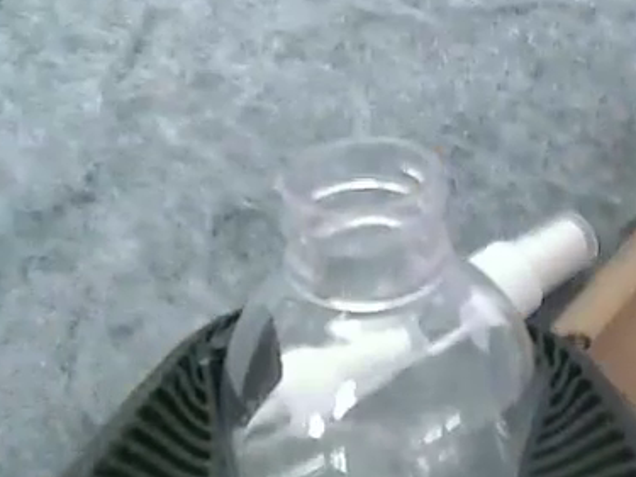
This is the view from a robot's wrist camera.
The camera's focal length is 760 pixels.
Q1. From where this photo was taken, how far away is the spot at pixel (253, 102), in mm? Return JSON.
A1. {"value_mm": 241}

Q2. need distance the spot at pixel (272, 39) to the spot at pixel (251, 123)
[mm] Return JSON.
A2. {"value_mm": 30}

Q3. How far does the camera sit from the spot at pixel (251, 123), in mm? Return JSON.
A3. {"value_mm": 239}

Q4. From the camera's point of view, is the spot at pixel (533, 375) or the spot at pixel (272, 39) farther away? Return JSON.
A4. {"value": "spot at pixel (272, 39)"}

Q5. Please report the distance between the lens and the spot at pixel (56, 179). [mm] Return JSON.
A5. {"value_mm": 233}

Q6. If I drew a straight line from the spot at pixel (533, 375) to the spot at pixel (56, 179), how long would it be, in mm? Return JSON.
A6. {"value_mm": 163}

